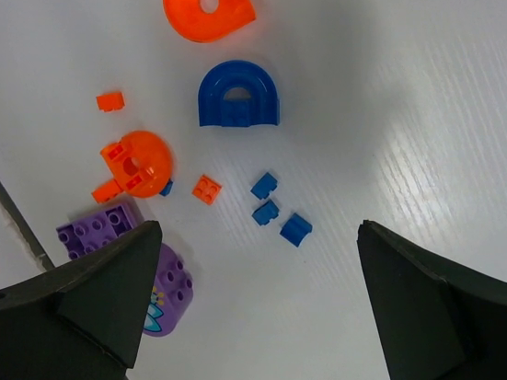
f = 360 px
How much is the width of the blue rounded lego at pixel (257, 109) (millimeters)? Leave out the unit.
47
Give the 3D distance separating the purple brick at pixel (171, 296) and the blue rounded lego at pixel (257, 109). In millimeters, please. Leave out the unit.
142
